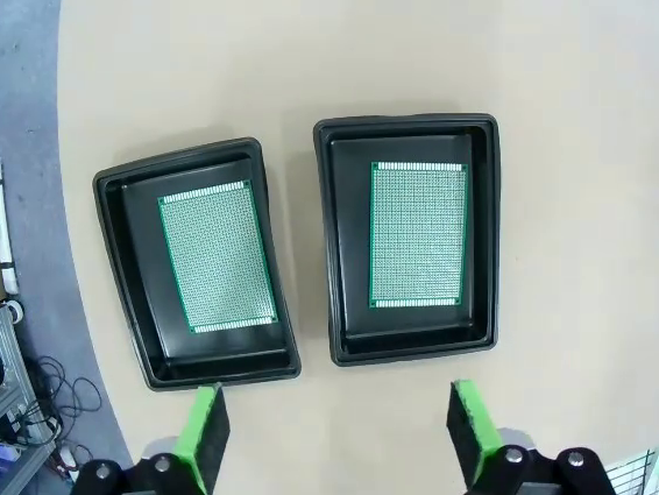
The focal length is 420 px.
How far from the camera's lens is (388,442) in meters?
0.38

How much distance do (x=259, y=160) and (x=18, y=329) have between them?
1544 millimetres

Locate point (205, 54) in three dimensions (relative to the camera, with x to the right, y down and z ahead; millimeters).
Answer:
(-100, -156, 304)

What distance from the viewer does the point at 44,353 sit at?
4.237 ft

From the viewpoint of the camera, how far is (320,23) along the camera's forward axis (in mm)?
302

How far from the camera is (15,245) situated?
1201mm

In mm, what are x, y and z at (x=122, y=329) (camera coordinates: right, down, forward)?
(-190, 73, 348)

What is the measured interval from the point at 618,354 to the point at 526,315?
14.2 cm

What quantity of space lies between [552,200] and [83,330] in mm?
1453

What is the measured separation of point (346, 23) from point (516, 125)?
0.16 m

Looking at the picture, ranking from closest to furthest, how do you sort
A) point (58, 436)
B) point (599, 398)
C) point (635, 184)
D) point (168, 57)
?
point (168, 57) < point (635, 184) < point (599, 398) < point (58, 436)

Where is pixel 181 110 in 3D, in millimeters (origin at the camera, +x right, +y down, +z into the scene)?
(-119, -111, 312)

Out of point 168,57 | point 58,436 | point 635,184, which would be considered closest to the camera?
point 168,57

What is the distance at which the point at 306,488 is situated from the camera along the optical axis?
388 mm

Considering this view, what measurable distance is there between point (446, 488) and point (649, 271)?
0.32 m

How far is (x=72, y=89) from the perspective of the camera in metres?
0.30

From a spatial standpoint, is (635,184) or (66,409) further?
(66,409)

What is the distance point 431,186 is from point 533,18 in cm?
18.6

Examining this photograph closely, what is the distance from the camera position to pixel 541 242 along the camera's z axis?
342 millimetres

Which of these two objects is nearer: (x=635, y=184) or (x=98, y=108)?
(x=98, y=108)

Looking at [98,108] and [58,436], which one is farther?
[58,436]

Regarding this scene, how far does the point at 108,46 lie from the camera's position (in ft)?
0.97

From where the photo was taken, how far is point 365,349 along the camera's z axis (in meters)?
0.34
